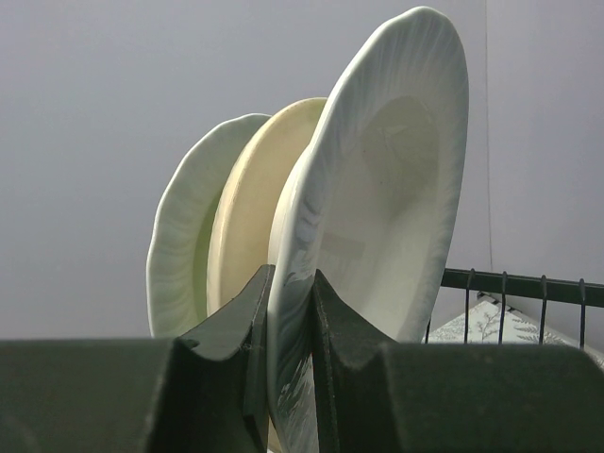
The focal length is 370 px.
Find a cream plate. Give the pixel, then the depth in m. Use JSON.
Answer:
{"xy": [250, 209], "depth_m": 0.169}

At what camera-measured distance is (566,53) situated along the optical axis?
430 millimetres

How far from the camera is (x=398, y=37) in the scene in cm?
12.7

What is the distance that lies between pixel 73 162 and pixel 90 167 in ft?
0.05

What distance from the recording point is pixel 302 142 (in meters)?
0.21

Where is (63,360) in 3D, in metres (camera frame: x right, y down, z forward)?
(-0.021, 0.012, 0.033)

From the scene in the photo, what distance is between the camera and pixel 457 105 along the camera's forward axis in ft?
0.64

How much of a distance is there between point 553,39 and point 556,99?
0.231ft

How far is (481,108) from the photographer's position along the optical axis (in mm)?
546

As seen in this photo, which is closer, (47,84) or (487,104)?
(47,84)

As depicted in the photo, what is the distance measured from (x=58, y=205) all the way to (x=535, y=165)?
592 mm

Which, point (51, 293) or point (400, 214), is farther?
point (51, 293)

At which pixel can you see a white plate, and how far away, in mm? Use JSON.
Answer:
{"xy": [377, 209], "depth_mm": 214}

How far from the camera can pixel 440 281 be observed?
25.6 centimetres

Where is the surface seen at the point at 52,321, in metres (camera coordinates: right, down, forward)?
(-0.252, 0.095, 0.381)

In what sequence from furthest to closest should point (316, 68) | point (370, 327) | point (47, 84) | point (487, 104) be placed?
point (487, 104), point (316, 68), point (47, 84), point (370, 327)

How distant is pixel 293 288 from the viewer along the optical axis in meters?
0.11

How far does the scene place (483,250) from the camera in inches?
25.07
